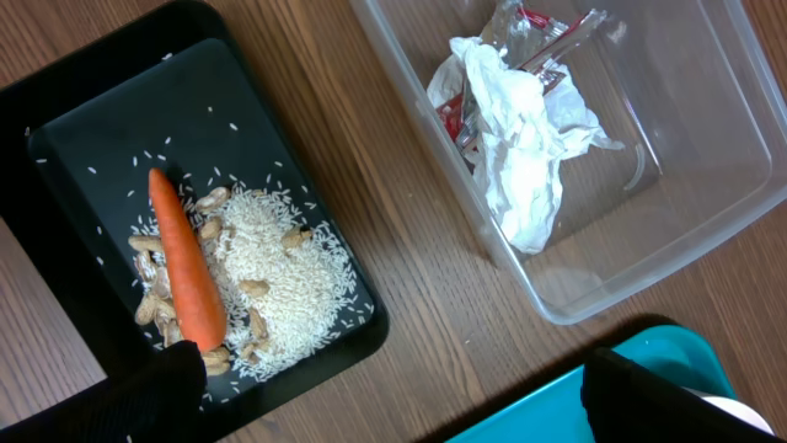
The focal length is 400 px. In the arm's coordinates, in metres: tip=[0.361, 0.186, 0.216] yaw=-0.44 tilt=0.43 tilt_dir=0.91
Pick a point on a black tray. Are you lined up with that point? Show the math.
Black tray: at (96, 111)
Spot straight below the gripper: (364, 254)
Error right in the image ≈ -0.198 m
Error up in the image ≈ 0.106 m
Image right, in the arm's axes = (cos(yaw), sin(yaw)) = (cos(-0.44), sin(-0.44)) = (0.905, -0.426)
Image up, in the arm's axes = (-sin(yaw), cos(yaw)) = (0.426, 0.905)
Move = error right × image right + error up × image up = -0.198 × (0.905, -0.426) + 0.106 × (0.426, 0.905) = (-0.134, 0.180) m
Goal = tip + move = (0.361, 0.186) + (-0.134, 0.180) = (0.227, 0.366) m
Distance to move = √((-0.134)² + 0.180²) = 0.224 m
Lined up (within 0.02 m)? 0.224 ≥ 0.02, so no
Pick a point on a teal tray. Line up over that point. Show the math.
Teal tray: at (545, 417)
Spot straight below the gripper: (364, 254)
Error right in the image ≈ 0.152 m
Error up in the image ≈ -0.136 m
Image right, in the arm's axes = (cos(yaw), sin(yaw)) = (cos(-0.44), sin(-0.44)) = (0.905, -0.426)
Image up, in the arm's axes = (-sin(yaw), cos(yaw)) = (0.426, 0.905)
Move = error right × image right + error up × image up = 0.152 × (0.905, -0.426) + (-0.136) × (0.426, 0.905) = (0.080, -0.188) m
Goal = tip + move = (0.361, 0.186) + (0.080, -0.188) = (0.441, -0.002) m
Distance to move = √(0.080² + (-0.188)²) = 0.204 m
Lined up before moving (within 0.02 m)? 0.204 ≥ 0.02, so no
